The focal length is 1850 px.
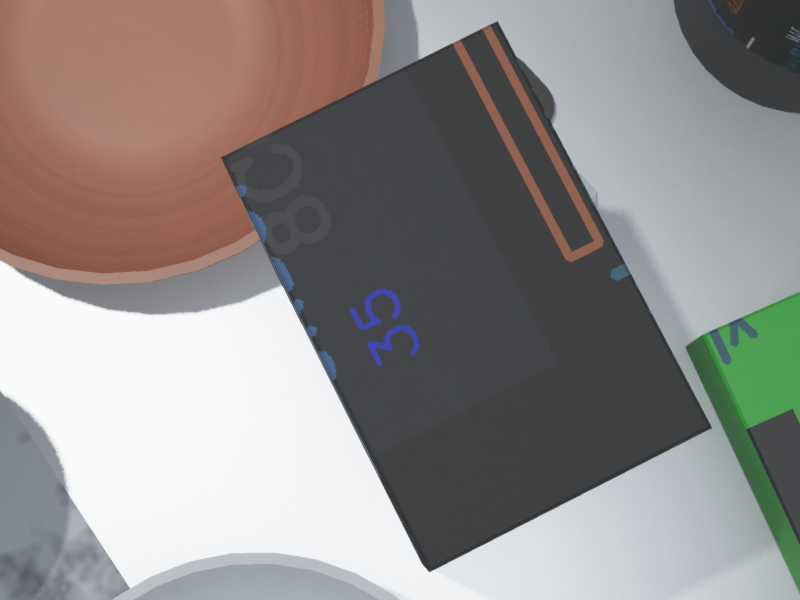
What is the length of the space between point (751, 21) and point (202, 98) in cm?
15.8

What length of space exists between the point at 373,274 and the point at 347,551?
169 mm

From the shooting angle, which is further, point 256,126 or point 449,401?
point 256,126

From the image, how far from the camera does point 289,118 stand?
525 millimetres

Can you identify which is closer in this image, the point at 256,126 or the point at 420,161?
the point at 420,161

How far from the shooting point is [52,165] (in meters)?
0.53

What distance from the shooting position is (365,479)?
521 millimetres

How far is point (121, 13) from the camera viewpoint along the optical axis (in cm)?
53.4

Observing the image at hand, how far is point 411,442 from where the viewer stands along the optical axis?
363mm

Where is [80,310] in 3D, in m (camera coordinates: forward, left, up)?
(0.527, 0.091, -0.003)

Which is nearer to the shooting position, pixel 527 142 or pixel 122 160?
pixel 527 142

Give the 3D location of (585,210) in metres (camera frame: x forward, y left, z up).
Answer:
(0.369, -0.037, 0.018)

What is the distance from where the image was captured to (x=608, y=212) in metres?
0.53

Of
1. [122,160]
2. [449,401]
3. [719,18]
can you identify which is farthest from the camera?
[122,160]

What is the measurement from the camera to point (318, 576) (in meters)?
0.48

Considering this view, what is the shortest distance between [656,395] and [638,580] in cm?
16.5

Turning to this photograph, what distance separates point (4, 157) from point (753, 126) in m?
0.21

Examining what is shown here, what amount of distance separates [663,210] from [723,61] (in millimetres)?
45

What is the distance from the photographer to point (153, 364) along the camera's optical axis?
52.5 centimetres

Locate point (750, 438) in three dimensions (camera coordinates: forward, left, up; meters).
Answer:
(0.490, -0.093, -0.037)

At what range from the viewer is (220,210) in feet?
1.70

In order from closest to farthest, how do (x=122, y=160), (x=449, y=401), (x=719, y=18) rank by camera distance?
(x=449, y=401)
(x=719, y=18)
(x=122, y=160)

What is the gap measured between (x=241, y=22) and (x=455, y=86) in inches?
6.91
